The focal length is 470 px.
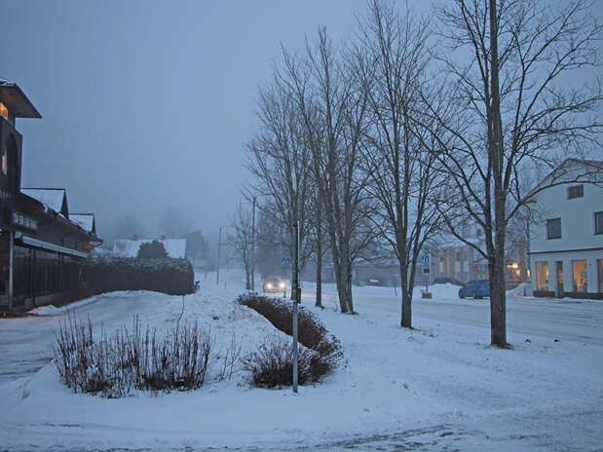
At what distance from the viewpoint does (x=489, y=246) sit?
11.6 m

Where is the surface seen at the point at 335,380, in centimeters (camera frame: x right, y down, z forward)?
(54, 243, 741)

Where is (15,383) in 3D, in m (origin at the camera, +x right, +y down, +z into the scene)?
(-4.39, 2.41, 7.30)

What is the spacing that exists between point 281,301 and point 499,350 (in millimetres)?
8163

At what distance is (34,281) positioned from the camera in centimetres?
2379

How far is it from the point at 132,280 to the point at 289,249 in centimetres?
1759

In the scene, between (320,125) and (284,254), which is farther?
(284,254)

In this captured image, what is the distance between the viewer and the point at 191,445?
488 cm

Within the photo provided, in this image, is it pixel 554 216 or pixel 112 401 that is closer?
pixel 112 401

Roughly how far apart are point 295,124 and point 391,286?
167ft

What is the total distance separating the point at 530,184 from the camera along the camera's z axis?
145 ft

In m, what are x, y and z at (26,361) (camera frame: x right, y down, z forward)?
(-5.66, 2.80, 9.80)

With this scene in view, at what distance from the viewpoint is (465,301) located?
3552 cm

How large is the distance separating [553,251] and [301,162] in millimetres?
24298

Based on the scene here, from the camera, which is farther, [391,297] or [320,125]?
[391,297]

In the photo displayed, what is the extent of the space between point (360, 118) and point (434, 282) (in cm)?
5391

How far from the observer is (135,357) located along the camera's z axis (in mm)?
6881

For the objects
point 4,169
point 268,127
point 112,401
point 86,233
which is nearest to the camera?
point 112,401

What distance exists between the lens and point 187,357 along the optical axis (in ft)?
23.0

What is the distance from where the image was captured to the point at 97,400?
6.20m

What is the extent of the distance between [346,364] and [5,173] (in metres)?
19.2

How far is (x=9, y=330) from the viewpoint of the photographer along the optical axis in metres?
15.4

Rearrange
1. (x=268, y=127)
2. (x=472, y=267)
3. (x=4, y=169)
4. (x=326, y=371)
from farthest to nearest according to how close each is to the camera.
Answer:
(x=472, y=267)
(x=268, y=127)
(x=4, y=169)
(x=326, y=371)
